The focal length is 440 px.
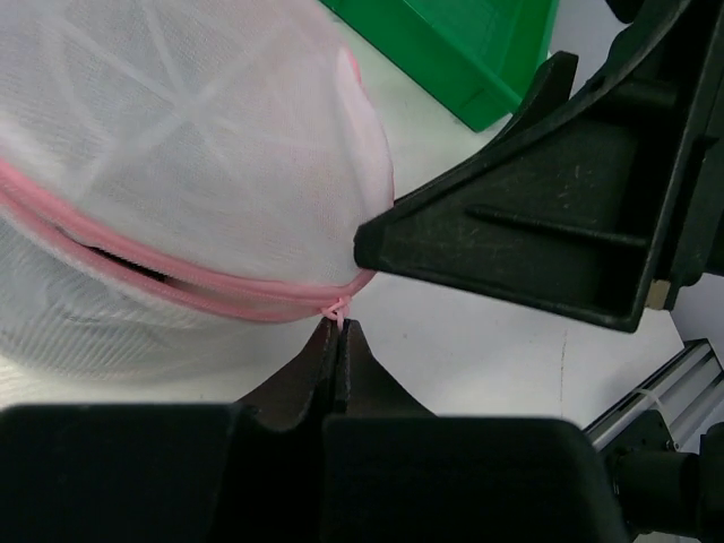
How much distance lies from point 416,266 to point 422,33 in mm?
321

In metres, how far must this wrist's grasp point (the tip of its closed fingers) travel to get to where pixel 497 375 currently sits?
0.256

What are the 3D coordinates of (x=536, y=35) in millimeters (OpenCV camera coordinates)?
(193, -261, 479)

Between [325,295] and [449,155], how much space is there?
32.0 centimetres

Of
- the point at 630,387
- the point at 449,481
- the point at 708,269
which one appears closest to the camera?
the point at 449,481

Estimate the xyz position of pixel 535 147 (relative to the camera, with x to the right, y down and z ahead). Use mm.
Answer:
(51, -37, 127)

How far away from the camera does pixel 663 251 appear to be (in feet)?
0.428

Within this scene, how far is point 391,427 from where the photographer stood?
33 mm

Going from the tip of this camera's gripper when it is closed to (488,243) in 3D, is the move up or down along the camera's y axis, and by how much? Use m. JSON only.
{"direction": "up", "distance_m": 0.027}

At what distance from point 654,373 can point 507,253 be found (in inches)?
18.70

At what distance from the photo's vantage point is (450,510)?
29 mm

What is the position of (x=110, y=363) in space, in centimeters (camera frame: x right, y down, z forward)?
(-12.6, 4.5, 22.2)

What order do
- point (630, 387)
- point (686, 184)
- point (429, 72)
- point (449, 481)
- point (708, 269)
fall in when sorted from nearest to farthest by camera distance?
point (449, 481) → point (686, 184) → point (708, 269) → point (429, 72) → point (630, 387)

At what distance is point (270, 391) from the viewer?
0.280 ft

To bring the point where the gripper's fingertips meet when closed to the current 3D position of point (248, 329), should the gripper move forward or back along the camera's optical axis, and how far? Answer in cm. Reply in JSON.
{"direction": "forward", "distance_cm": 12.2}

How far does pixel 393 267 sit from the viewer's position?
13.2 cm

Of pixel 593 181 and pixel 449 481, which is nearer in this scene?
pixel 449 481

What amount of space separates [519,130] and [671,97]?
0.205ft

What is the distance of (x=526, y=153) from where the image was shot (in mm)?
127

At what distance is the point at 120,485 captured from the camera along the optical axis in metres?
0.030

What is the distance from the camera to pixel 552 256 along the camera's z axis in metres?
0.130

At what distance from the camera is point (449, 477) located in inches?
1.19

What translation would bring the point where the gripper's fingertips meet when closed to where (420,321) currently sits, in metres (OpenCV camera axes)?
(0.052, 0.019, 0.192)

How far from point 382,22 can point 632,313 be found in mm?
357

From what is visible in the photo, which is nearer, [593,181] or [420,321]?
[593,181]

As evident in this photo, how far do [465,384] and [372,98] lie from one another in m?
0.255
